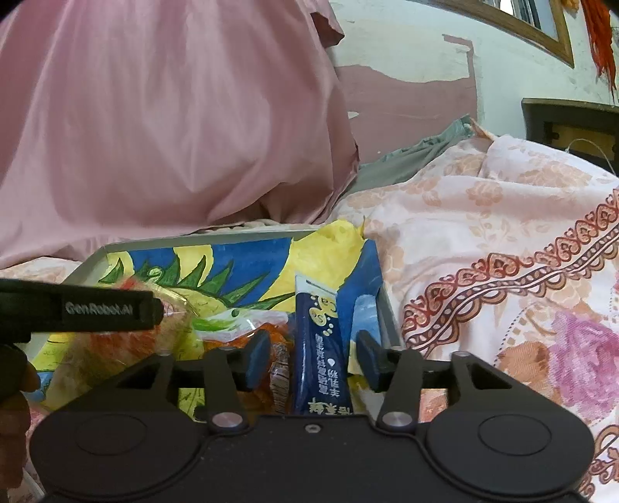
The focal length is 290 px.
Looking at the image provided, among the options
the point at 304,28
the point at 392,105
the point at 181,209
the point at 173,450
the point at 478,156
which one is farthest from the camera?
the point at 392,105

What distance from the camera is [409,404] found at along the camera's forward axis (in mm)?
61

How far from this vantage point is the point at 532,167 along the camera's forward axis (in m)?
0.266

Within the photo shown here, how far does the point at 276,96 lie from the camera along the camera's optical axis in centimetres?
39.3

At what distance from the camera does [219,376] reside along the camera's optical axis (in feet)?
0.245

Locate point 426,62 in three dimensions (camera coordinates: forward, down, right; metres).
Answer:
(0.522, -0.487, 0.268)

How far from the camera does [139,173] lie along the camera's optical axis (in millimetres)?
436

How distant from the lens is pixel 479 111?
0.586m

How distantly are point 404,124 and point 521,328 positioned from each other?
0.571 m

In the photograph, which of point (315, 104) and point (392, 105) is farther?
point (392, 105)

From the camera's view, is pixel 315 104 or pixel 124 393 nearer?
pixel 124 393

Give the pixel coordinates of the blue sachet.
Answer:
(315, 348)

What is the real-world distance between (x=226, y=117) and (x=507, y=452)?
51.0 cm

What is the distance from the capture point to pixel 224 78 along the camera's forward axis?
39.3 cm

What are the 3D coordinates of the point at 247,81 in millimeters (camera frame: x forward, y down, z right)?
(397, -304, -108)

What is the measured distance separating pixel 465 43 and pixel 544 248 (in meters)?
0.651

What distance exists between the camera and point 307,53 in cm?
30.3

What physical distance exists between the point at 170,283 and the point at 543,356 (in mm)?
359
